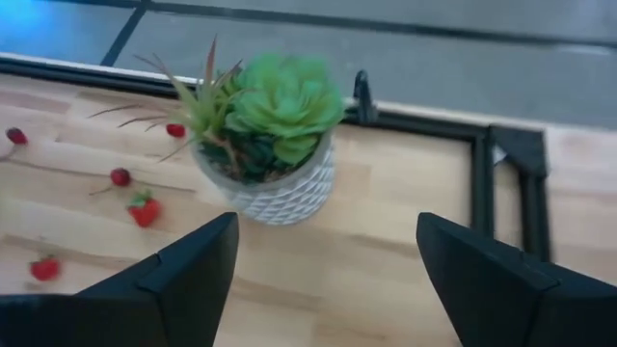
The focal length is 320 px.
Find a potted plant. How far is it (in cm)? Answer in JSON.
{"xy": [260, 114], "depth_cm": 24.1}
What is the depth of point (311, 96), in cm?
25.5
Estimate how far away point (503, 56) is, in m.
1.53
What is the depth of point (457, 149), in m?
0.39
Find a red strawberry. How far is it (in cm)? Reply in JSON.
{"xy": [145, 207], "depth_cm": 36.2}
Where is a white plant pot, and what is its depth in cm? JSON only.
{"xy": [281, 201], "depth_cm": 28.4}
